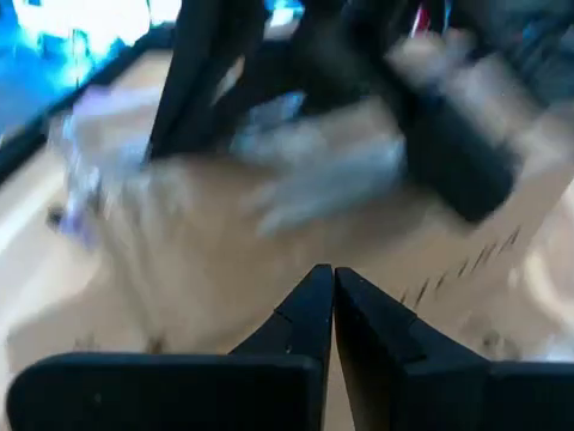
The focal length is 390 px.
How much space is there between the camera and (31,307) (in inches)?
11.12

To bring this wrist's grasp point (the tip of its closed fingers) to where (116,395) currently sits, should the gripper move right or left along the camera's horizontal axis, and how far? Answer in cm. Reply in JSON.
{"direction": "left", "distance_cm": 2.9}

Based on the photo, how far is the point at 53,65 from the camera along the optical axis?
8.865 ft

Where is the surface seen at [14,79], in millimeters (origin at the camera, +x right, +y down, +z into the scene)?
(-1773, -885, 2548)

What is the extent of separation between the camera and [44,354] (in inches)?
10.12

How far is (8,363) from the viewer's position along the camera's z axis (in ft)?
0.829

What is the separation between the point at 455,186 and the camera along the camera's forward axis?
135 millimetres

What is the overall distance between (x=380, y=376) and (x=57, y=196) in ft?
1.252

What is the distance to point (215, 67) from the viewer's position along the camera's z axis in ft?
0.489

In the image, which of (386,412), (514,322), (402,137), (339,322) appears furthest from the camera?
(514,322)

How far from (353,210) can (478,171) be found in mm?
47

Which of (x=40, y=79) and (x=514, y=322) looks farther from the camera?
(x=40, y=79)

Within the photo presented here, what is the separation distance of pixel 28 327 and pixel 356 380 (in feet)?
0.913

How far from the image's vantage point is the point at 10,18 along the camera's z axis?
292.9 cm

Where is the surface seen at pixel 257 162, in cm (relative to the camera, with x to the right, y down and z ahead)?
(-1.2, -2.2, 16.2)

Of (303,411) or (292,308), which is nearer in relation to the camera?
(303,411)

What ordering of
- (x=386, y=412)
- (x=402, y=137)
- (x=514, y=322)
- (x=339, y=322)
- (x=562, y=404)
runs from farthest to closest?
(x=514, y=322), (x=402, y=137), (x=339, y=322), (x=386, y=412), (x=562, y=404)

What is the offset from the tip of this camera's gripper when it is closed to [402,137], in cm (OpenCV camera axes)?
(2.7, -4.7, 2.4)

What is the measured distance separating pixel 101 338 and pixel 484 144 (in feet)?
0.854

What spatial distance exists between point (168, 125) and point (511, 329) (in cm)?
26.4

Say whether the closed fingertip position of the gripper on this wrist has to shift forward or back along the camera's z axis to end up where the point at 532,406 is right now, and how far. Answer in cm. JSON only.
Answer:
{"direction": "back", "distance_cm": 7.5}

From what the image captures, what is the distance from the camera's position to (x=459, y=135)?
0.128m

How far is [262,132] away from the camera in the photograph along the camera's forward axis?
0.167 meters

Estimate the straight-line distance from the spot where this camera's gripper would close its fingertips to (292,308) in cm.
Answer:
3.5

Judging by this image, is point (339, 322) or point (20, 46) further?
point (20, 46)

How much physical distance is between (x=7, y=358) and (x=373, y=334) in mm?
283

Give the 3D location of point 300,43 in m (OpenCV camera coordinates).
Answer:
(0.005, -0.063, 0.143)
